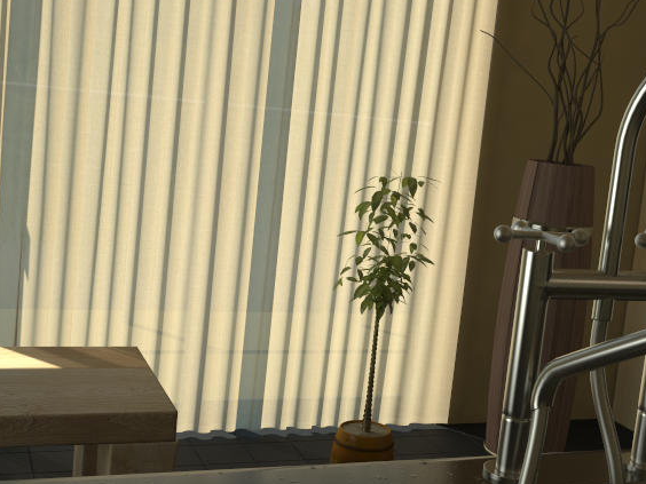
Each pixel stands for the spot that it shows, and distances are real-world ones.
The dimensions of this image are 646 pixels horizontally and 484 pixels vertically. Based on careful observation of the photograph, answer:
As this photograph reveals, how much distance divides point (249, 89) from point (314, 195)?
386mm

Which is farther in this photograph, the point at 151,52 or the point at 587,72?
the point at 151,52

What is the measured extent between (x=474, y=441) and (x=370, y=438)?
0.89 metres

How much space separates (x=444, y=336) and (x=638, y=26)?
4.19 ft

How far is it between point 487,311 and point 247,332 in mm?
857

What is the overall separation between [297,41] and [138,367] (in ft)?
3.72

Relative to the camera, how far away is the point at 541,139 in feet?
11.3

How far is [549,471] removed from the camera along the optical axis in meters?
1.01

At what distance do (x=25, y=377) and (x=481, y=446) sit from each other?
1.59 meters

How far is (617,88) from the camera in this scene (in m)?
3.50

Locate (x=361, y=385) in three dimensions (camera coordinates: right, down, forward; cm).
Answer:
(13, 47, 331)

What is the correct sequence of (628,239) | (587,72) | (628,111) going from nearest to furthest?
(628,111) → (587,72) → (628,239)

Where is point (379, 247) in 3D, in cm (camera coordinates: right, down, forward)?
(15, 1, 264)

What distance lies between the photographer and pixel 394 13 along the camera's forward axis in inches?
123

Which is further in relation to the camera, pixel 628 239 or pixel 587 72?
pixel 628 239

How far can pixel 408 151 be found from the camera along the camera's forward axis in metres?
3.24

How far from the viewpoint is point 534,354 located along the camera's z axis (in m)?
0.97

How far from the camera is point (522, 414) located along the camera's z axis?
0.97 meters

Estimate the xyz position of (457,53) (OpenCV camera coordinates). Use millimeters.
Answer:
(430, -604, 3219)

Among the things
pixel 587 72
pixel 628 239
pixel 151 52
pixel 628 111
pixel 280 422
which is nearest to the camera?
pixel 628 111

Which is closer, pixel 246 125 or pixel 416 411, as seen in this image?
pixel 246 125

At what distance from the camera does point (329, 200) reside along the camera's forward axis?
3.16 m

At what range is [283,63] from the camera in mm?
3058
